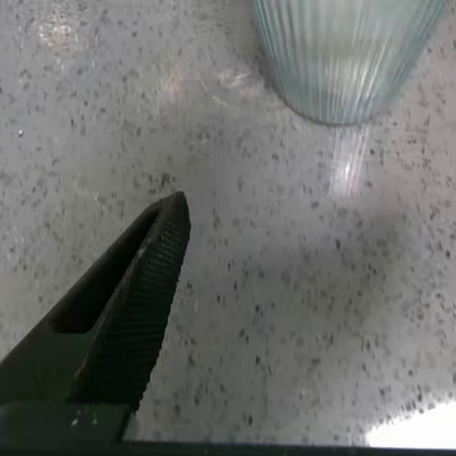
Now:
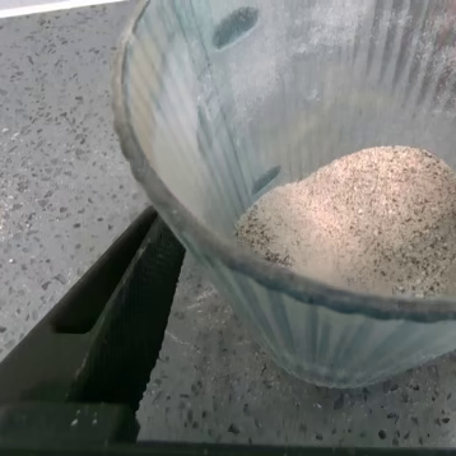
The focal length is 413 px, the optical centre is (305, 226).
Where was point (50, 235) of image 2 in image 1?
[116, 42]
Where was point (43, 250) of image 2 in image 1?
[115, 54]
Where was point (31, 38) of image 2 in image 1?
out of view
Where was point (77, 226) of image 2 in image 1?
[135, 34]
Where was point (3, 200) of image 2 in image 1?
[71, 19]
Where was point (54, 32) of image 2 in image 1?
out of view
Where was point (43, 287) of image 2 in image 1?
[123, 80]
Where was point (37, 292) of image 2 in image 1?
[119, 83]
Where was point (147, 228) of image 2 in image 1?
on the gripper
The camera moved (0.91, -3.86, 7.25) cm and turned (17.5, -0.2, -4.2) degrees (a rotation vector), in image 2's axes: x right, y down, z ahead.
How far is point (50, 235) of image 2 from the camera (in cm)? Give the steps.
Same point in image 1: (116, 42)
Lens distortion: small
With the camera's turn undone = (116, 42) rotated by (-17.5, 0.2, 4.2) degrees = (142, 167)
Shift in x = 142 − 50 = 92 px
Pixels from centre = 142 − 305 = -163 px
Depth = (focal length × move right − pixels from centre × move ahead) / shift = (413 × 0.91 − (-163) × 7.25) / 92 = (375.83 − (-1181.75)) / 92 = 1557.58 / 92 = 16.9 cm
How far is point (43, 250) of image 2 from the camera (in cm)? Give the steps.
Same point in image 1: (115, 54)
Lens distortion: small
With the camera's turn undone = (115, 54) rotated by (-17.5, 0.2, 4.2) degrees = (139, 177)
Shift in x = 139 − 43 = 96 px
Pixels from centre = 139 − 305 = -166 px
Depth = (focal length × move right − pixels from centre × move ahead) / shift = (413 × 0.91 − (-166) × 7.25) / 96 = (375.83 − (-1203.5)) / 96 = 1579.33 / 96 = 16.5 cm
